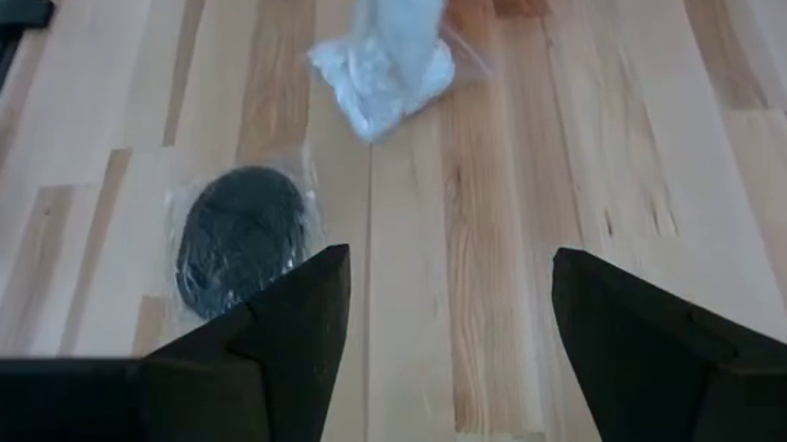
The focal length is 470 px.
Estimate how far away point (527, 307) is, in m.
0.256
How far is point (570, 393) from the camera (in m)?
0.238
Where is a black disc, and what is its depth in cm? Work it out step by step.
Pixel: (241, 245)
Edges: (177, 276), (298, 193)
Apparent size = √((298 - 177)² + (276 - 193)²) = 147 px
Actual size ≈ 8.4 cm
Depth = focal length · actual size / apparent size = 470 · 8.4 / 147 = 26.9 cm
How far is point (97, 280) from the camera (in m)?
0.281
